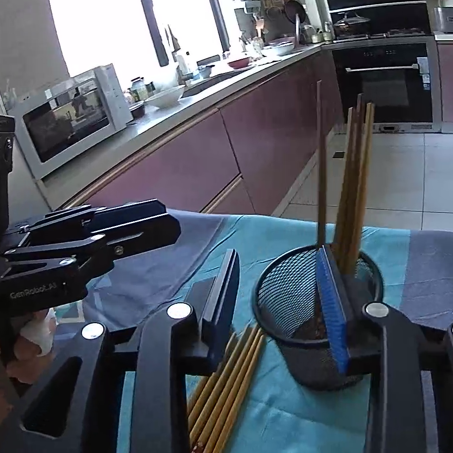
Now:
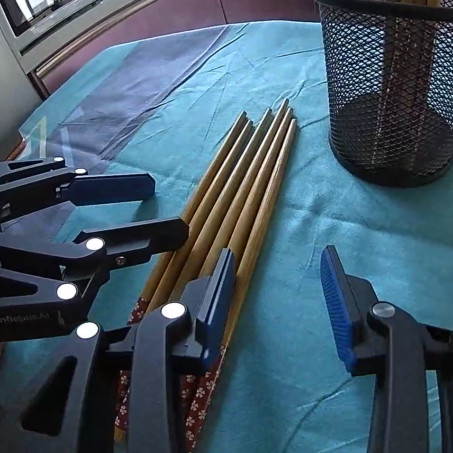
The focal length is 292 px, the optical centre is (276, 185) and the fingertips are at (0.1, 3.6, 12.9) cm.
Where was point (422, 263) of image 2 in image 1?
[328, 440]
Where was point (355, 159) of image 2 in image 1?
[296, 375]
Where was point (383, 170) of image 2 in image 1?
[314, 383]
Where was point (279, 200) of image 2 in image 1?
[247, 395]
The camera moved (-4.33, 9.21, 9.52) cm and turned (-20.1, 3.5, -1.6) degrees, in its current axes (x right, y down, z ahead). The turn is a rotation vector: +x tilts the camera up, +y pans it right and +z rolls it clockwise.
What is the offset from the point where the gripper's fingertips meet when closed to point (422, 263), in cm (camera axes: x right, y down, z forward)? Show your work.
Same point in image 1: (328, 440)
Lens distortion: large, but it mostly cancels out here
Corrected for the turn = (328, 440) rotated by (20.1, -3.5, 1.6) degrees = (297, 297)
Parallax in x = 297 - 422 = -125 px
Pixels from centre = 297 - 276 = 21 px
Depth = (focal length * move right - pixels from centre * move ahead) / parallax = (292 * (-4.33) - 21 * 9.52) / (-125) = (-1264.36 - 199.92) / (-125) = -1464.28 / (-125) = 11.7 cm
Right of the camera: about 6.6 cm
Down from the camera: about 3.5 cm
From the fingertips = (right, down, depth) - fingertips = (6.6, 3.5, 11.7) - (0.1, 3.6, 12.9) = (6.5, -0.1, -1.2) cm
Would closing now pinch that exact spot? no
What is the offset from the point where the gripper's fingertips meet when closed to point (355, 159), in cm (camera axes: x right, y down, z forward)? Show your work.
Same point in image 1: (296, 375)
Lens distortion: too large to triangulate
Estimated depth: about 15.1 cm
Right of the camera = (x - centre x) * depth / focal length = (355 - 276) * 15.1 / 292 = 4.1 cm
Down from the camera = (y - centre y) * depth / focal length = (159 - 185) * 15.1 / 292 = -1.3 cm
From the fingertips = (right, down, depth) - fingertips = (4.1, -1.3, 15.1) - (0.1, 3.6, 12.9) = (4.0, -4.9, 2.2) cm
Would closing now pinch that exact spot? no
